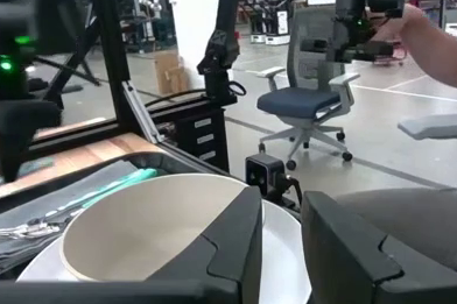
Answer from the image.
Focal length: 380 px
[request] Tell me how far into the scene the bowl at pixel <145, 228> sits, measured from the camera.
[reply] 39.2 cm
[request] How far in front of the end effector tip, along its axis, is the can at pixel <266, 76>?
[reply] This photo doesn't show any can.
